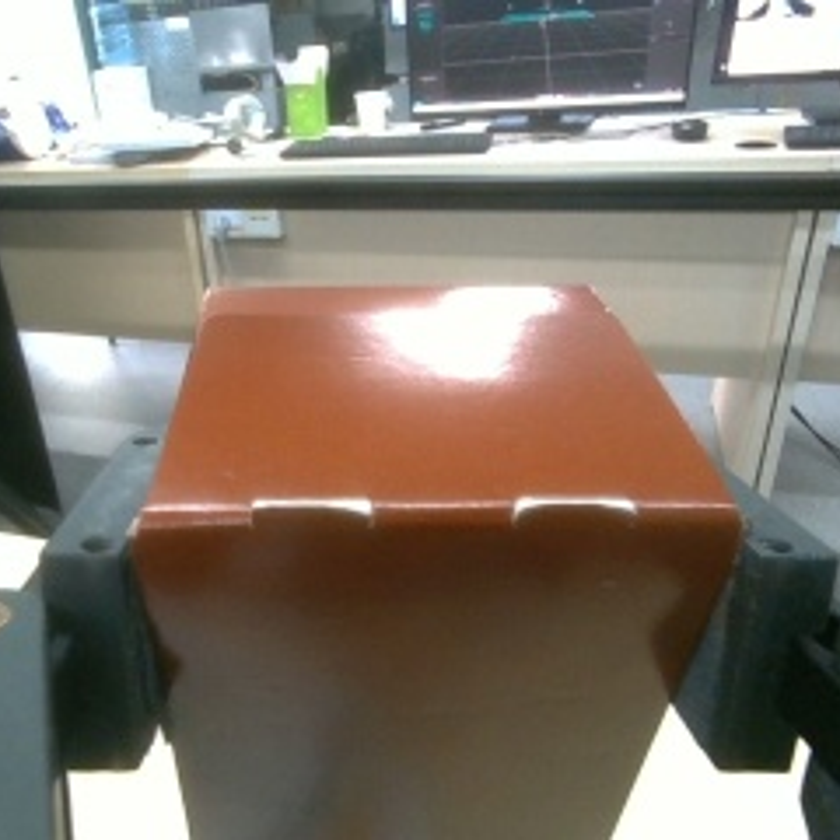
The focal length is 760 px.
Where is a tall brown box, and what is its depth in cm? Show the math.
Pixel: (439, 523)
Endpoints: (138, 563), (729, 563)
Size in pixels = 729 − 138 = 591 px
Actual size ≈ 5.5 cm
Depth = focal length × actual size ÷ size in pixels = 760 × 5.5 ÷ 591 = 7.1 cm
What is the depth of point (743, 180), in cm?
91.9
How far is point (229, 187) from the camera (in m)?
1.134
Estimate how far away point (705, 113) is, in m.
1.625
